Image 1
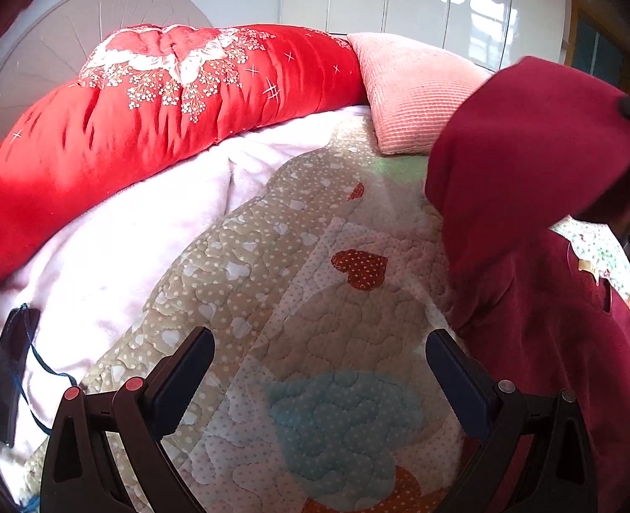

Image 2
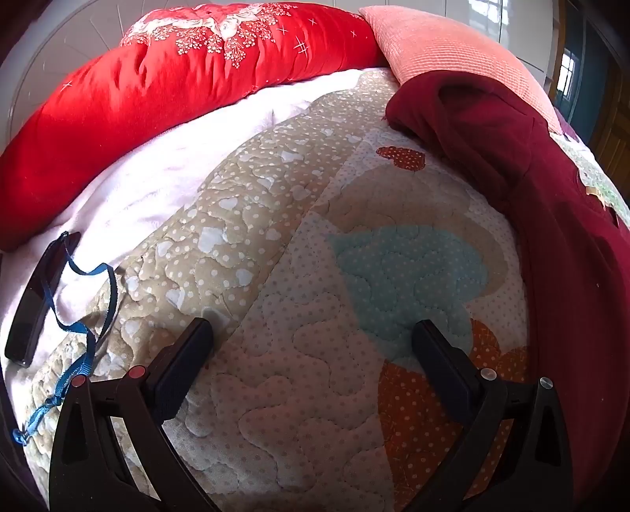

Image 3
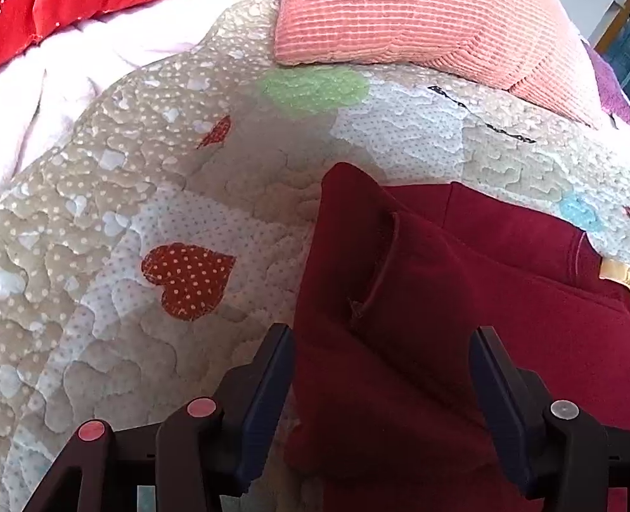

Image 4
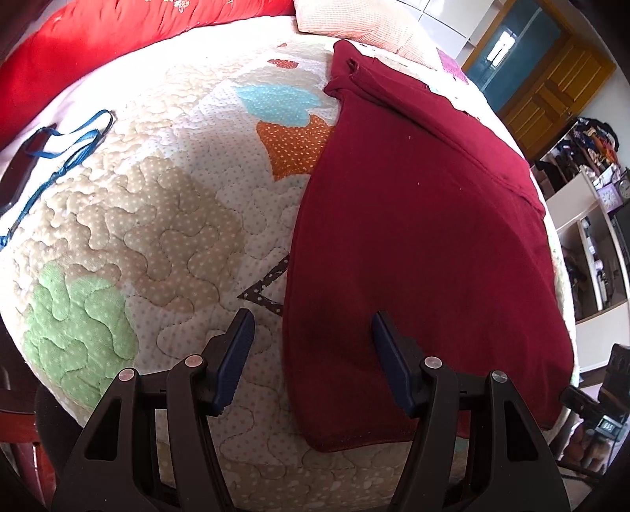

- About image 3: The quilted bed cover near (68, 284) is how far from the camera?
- 6.5 in
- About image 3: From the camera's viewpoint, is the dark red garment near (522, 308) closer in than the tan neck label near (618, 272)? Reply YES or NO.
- YES
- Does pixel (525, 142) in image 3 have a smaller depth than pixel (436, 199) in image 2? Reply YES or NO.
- NO
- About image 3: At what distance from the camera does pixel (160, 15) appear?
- 13.4 in
